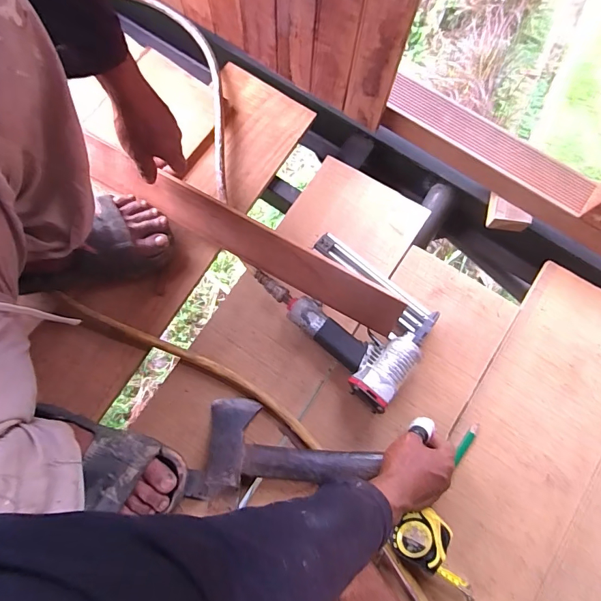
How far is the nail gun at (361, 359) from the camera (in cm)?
57.3
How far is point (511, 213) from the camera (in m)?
0.61
